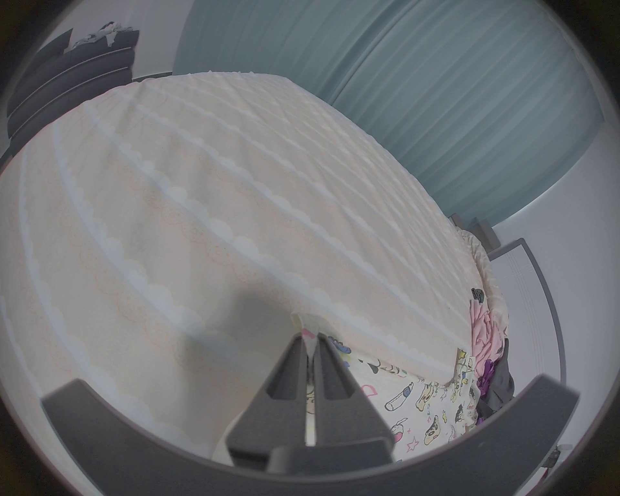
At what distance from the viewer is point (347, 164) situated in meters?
0.360

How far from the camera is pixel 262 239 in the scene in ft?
0.520

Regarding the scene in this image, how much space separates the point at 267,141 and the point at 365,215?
0.209 meters

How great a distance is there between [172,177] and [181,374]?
0.176 m

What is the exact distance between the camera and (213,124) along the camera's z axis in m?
0.203

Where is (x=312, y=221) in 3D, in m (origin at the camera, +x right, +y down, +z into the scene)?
(0.003, -0.033, 0.205)

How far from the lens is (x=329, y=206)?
0.238 metres

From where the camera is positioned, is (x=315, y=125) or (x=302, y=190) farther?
(x=315, y=125)

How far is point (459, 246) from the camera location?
693 mm

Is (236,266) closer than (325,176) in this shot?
Yes

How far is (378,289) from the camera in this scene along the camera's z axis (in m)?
0.210

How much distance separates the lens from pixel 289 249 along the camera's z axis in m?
0.169

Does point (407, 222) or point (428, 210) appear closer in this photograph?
point (407, 222)

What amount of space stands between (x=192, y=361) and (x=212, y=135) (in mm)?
266

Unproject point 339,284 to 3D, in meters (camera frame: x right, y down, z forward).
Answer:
(0.032, 0.040, 0.179)

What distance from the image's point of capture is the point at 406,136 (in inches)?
35.85

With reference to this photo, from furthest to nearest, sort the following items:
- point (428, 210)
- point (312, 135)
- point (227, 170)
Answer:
point (428, 210), point (312, 135), point (227, 170)

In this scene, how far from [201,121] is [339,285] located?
0.311 m

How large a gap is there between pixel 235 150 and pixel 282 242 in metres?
0.150

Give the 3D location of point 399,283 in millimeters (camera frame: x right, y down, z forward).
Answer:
(143, 57, 243)

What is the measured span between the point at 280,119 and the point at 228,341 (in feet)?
1.355

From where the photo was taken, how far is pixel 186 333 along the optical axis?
0.091 metres

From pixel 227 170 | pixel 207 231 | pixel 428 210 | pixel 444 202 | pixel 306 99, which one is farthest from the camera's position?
pixel 444 202
